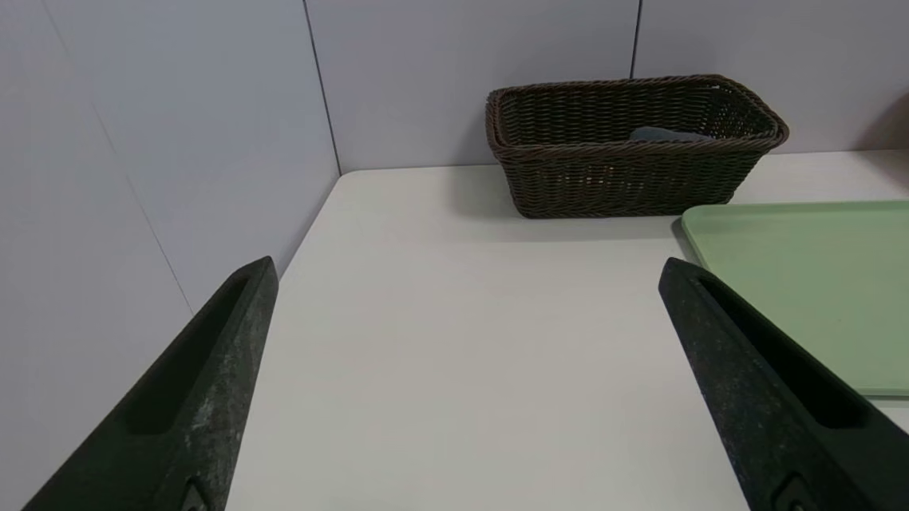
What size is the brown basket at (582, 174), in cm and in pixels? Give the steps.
Actual size ≈ 27.9 cm
Edge pixels: (494, 155), (785, 139)
Size in the image = sqrt((785 - 494)^2 + (155 - 139)^2) = 291 px
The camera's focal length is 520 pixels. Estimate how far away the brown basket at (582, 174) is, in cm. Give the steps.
Distance = focal length * actual size / size in the image = 520 * 27.9 / 291 = 49.9 cm
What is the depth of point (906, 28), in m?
0.575
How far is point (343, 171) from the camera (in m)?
0.770
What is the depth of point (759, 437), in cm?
8.5
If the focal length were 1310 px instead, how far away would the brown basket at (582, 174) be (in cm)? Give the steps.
Distance = focal length * actual size / size in the image = 1310 * 27.9 / 291 = 125.6 cm
